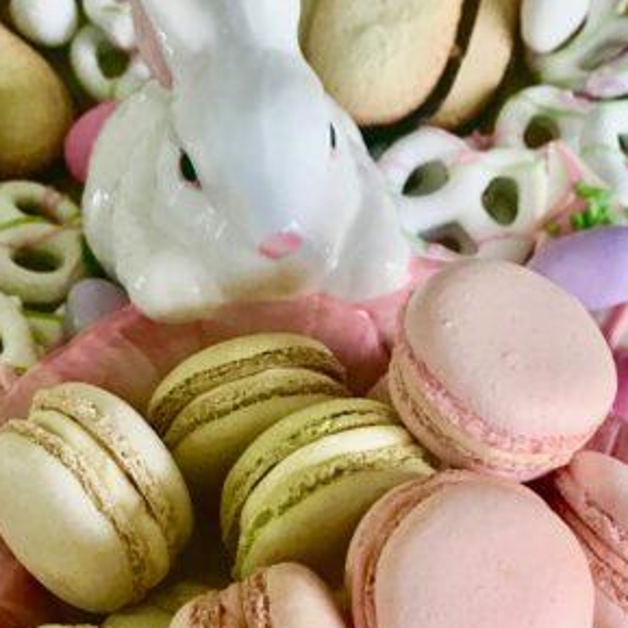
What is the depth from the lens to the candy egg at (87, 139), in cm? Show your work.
Opposite edges: (109, 101), (75, 181)
True size across the line of sight ~ 2.0 cm
Size in the image = sqrt((109 - 75)**2 + (181 - 101)**2) = 87 px
Focal length ~ 1230 px
Distance from the camera = focal length * true size / size in the image = 1230 * 2.0 / 87 = 28.3 cm
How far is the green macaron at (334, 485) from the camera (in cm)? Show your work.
Opposite edges: (392, 411), (231, 572)
True size across the line of sight ~ 4.6 cm
Size in the image = sqrt((392 - 231)**2 + (572 - 411)**2) = 228 px
Distance from the camera = focal length * true size / size in the image = 1230 * 4.6 / 228 = 24.8 cm
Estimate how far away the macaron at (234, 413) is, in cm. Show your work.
Opposite edges: (172, 458), (321, 342)
True size across the line of sight ~ 4.0 cm
Size in the image = sqrt((321 - 172)**2 + (458 - 342)**2) = 189 px
Distance from the camera = focal length * true size / size in the image = 1230 * 4.0 / 189 = 26.0 cm
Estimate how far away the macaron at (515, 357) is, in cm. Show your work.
Opposite edges: (387, 370), (616, 370)
True size across the line of sight ~ 4.7 cm
Size in the image = 616 - 387 = 229 px
Distance from the camera = focal length * true size / size in the image = 1230 * 4.7 / 229 = 25.2 cm
